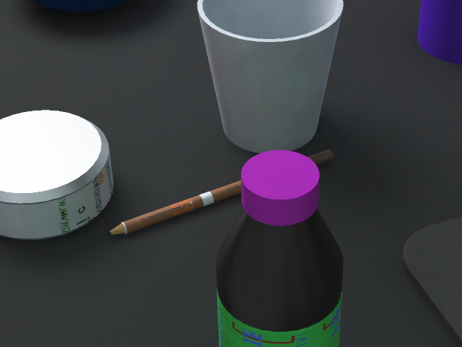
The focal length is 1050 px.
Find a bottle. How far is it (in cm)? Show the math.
Location: (279, 260)
Endpoints: (219, 248), (339, 248)
Apparent size = 339 - 219 = 120 px
Actual size ≈ 4.9 cm
Distance = focal length · actual size / apparent size = 1050 · 4.9 / 120 = 42.9 cm
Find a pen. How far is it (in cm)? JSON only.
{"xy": [195, 202], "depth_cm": 60.8}
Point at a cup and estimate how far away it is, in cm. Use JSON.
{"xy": [270, 71], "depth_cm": 60.1}
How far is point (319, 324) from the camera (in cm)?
42.4
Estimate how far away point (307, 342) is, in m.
0.43
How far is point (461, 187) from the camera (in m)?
0.62
